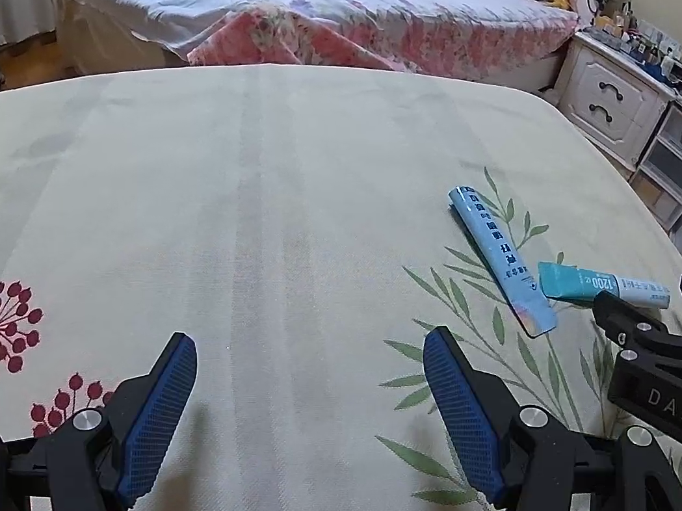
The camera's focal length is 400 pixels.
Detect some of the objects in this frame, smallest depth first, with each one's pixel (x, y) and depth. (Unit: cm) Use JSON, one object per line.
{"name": "blue tube", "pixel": [536, 316], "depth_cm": 16.2}
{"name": "floral blanket", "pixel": [448, 47], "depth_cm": 78.0}

